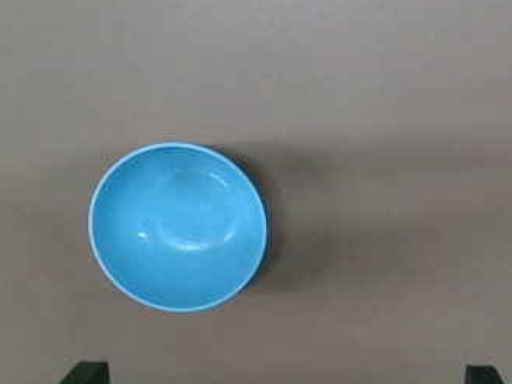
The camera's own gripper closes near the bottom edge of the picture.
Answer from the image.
L/R offset from the jaws to the blue bowl near (177, 214)	Left by 11.5 cm.
the blue bowl near (177, 214) camera depth	49.5 cm.
